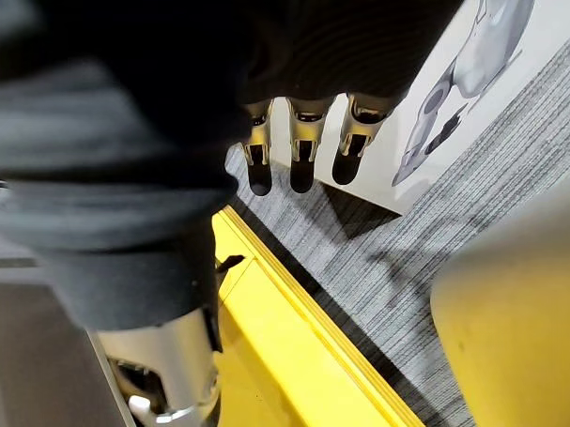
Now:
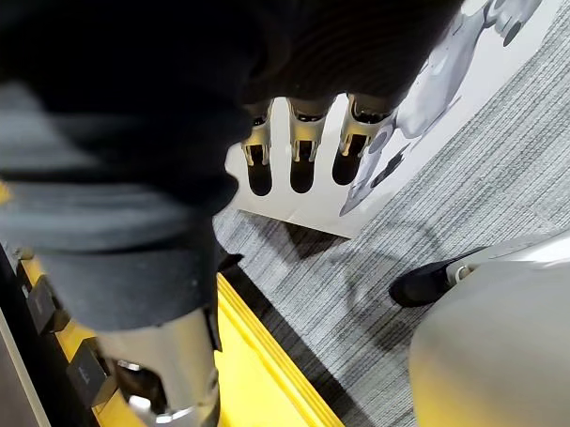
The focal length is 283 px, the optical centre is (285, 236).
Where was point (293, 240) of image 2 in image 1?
[340, 220]
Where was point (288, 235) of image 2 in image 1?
[335, 215]
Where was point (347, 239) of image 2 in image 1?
[398, 216]
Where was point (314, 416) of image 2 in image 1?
[369, 386]
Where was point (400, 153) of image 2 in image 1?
[457, 115]
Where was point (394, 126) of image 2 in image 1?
[451, 82]
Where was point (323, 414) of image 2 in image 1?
[378, 386]
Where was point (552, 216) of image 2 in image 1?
out of view
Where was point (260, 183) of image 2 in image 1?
on the gripper
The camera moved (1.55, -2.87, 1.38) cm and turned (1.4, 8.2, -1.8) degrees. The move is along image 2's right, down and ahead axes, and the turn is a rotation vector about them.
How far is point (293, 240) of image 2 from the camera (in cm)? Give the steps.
In image 1: (340, 220)
Lens distortion: small
Corrected for the turn = (340, 220) rotated by (-1.4, -8.2, 1.8) degrees = (299, 228)
Disparity in y = 228 - 240 = -12 px
Pixels from centre = 228 - 236 = -8 px
Depth = (focal length * move down - pixels from centre * move ahead) / disparity = (283 * (-2.87) - (-8) * 1.38) / (-12) = (-812.21 - (-11.04)) / (-12) = -801.17 / (-12) = 66.8 cm
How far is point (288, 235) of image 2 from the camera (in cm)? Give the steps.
In image 1: (335, 215)
Lens distortion: small
Corrected for the turn = (335, 215) rotated by (-1.4, -8.2, 1.8) degrees = (294, 223)
Disparity in y = 223 - 235 = -12 px
Pixels from centre = 223 - 236 = -13 px
Depth = (focal length * move down - pixels from centre * move ahead) / disparity = (283 * (-2.87) - (-13) * 1.38) / (-12) = (-812.21 - (-17.94)) / (-12) = -794.27 / (-12) = 66.2 cm
